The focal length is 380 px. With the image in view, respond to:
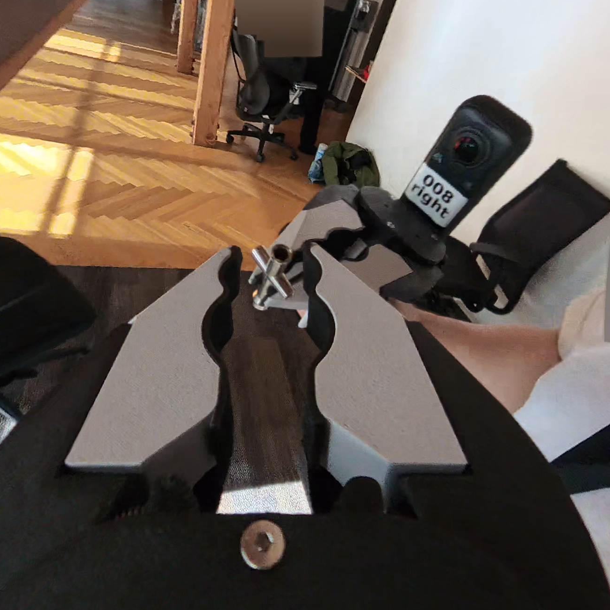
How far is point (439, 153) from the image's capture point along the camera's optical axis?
0.792 feet

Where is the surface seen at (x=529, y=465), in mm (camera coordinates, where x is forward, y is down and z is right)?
(68, 26, 37)

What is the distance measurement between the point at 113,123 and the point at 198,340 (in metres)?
3.68

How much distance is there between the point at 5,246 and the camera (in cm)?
111.3

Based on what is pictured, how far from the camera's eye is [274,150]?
141.65 inches

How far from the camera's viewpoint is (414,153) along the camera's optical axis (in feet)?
9.00

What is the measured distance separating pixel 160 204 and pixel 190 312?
251.0 centimetres

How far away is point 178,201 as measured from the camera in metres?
2.42

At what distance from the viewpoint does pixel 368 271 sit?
0.676ft

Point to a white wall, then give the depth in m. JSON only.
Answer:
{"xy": [530, 3], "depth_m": 1.956}

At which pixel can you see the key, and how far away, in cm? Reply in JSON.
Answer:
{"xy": [270, 278], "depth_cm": 16.3}

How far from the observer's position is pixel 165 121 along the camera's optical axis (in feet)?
10.94

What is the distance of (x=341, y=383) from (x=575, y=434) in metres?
0.28

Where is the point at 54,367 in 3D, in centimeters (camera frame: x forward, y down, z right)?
(137.2, 22.9, -96.2)

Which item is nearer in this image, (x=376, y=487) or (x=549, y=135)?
(x=376, y=487)

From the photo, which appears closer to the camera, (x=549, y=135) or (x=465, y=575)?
(x=465, y=575)

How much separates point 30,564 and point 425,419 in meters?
0.07

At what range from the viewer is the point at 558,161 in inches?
71.10
